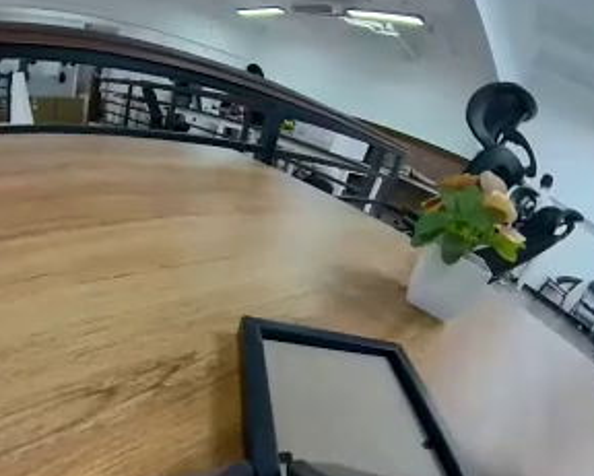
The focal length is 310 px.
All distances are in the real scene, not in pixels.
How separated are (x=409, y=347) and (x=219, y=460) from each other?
17.6cm

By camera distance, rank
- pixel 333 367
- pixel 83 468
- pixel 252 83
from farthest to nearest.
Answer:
1. pixel 252 83
2. pixel 333 367
3. pixel 83 468

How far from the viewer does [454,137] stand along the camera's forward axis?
4.54 meters

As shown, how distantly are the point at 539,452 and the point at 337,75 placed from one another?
574.3cm

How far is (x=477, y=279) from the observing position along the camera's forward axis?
272 mm

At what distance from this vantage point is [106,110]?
4660 millimetres

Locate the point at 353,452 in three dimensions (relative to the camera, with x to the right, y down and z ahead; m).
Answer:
(0.027, 0.092, 0.114)

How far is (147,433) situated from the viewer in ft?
0.31

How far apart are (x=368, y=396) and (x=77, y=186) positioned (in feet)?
1.15

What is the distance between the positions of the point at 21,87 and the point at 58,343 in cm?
563.2

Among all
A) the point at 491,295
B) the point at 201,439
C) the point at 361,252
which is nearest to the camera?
the point at 201,439

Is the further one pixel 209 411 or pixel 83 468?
pixel 209 411

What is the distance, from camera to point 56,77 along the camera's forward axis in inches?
170.14

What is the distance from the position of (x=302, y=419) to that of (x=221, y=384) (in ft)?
0.14

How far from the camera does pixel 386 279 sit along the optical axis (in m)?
0.35

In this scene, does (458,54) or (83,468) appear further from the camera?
(458,54)

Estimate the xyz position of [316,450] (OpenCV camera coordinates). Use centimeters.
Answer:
(1.0, 8.8, 11.0)

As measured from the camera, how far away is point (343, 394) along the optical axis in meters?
0.14

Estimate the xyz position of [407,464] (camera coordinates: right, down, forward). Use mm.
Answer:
(54, 101, 115)

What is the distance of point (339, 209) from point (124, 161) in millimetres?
382

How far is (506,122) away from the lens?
726 mm

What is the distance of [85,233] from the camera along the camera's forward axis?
215 millimetres

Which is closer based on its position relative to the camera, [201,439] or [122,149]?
[201,439]
